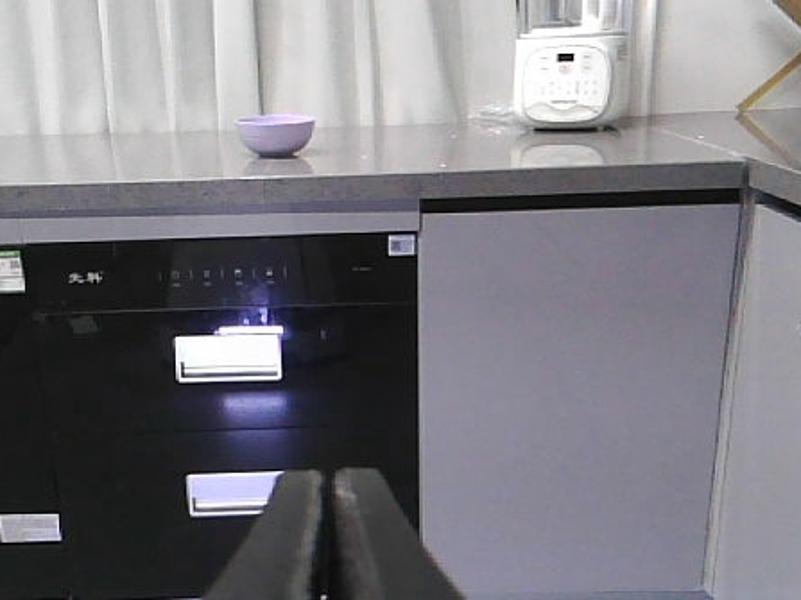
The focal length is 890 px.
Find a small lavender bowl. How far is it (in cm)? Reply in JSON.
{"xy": [269, 135], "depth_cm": 140.2}
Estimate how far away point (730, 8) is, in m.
1.759
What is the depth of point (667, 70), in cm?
180.3
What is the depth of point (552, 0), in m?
1.698
